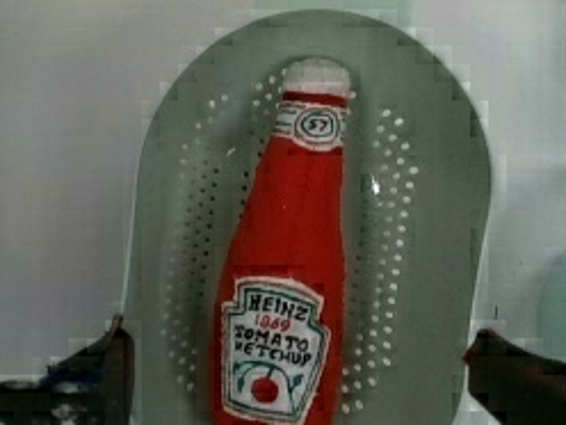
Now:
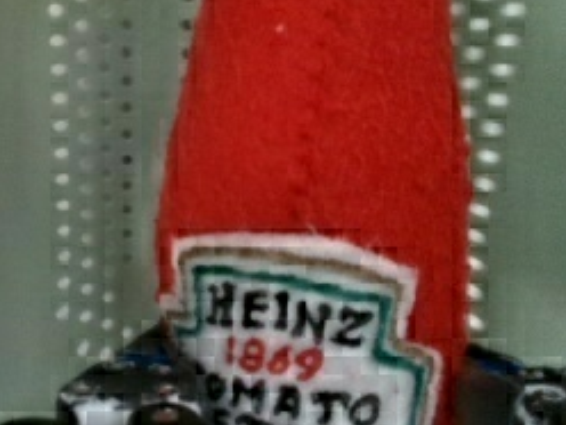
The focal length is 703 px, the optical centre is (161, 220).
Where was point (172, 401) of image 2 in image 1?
on the gripper
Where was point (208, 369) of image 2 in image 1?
moved
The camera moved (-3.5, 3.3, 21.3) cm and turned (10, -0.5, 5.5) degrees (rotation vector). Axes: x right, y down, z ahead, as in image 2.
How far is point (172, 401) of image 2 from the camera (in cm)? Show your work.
Match in image 1: it moves with the camera, so can't triangulate
Estimated depth ≈ 11.5 cm
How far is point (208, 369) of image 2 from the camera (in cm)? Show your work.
Match in image 1: it moved, so can't triangulate
Estimated depth ≈ 13.4 cm
